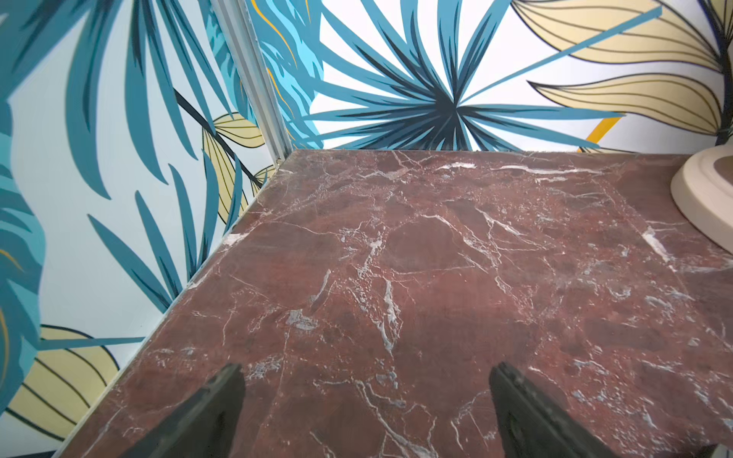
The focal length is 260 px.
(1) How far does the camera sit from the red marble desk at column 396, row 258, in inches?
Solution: Its depth is about 10.9 inches.
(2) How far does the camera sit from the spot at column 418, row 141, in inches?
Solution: Its depth is about 17.3 inches.
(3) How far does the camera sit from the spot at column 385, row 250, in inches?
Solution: Its depth is about 11.2 inches.
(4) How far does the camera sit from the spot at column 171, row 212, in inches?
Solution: Its depth is about 12.6 inches.
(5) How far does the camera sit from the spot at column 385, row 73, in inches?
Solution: Its depth is about 15.1 inches.
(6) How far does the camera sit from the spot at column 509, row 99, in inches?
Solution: Its depth is about 14.5 inches.
